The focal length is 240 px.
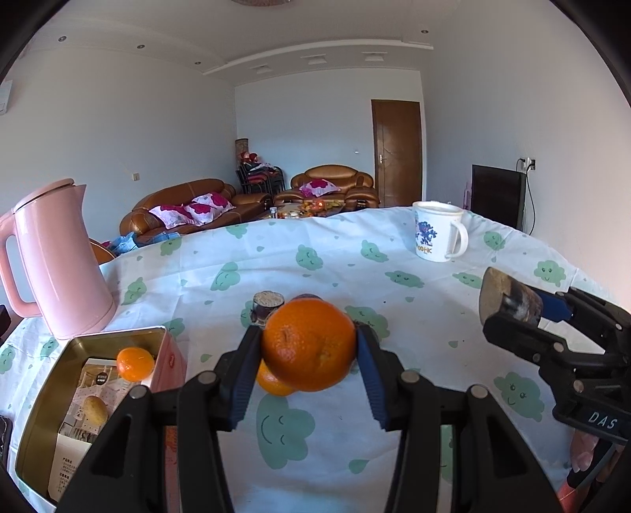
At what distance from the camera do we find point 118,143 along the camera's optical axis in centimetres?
177.7

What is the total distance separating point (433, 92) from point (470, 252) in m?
3.992

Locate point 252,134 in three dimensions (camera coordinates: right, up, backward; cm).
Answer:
(-109.2, 261.4, -404.1)

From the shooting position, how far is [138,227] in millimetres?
1940

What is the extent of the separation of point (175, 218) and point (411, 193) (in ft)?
12.419

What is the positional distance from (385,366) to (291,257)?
350mm

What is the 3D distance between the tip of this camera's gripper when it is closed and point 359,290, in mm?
203

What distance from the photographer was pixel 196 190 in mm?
2888

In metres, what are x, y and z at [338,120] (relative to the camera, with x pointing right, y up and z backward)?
(0.533, 2.645, -3.653)

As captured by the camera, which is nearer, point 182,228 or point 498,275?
point 498,275

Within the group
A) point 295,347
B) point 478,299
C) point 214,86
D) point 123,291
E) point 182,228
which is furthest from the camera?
point 214,86

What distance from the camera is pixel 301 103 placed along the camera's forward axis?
11.934 feet

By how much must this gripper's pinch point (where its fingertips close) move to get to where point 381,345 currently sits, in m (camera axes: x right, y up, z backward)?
(0.074, -0.041, -0.096)

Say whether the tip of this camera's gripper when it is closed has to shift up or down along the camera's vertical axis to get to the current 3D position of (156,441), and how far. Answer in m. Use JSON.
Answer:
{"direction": "down", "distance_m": 0.020}

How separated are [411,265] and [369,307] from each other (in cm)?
15.2

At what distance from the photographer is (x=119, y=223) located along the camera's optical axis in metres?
2.001

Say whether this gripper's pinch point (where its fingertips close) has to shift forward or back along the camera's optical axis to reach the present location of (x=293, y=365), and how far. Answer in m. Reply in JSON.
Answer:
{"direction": "back", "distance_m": 0.033}

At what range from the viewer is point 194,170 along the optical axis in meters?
3.125

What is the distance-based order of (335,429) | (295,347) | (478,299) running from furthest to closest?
(478,299) → (335,429) → (295,347)

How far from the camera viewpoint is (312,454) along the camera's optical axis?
130mm

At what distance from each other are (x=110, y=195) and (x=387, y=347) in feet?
9.382

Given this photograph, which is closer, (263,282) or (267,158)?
(263,282)

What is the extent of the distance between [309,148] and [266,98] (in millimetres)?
1382

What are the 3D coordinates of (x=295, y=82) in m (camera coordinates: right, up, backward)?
(-0.252, 3.465, -3.464)

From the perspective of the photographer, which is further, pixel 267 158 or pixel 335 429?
pixel 267 158

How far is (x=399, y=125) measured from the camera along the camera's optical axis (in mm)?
3483

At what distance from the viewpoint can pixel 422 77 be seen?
2863 mm
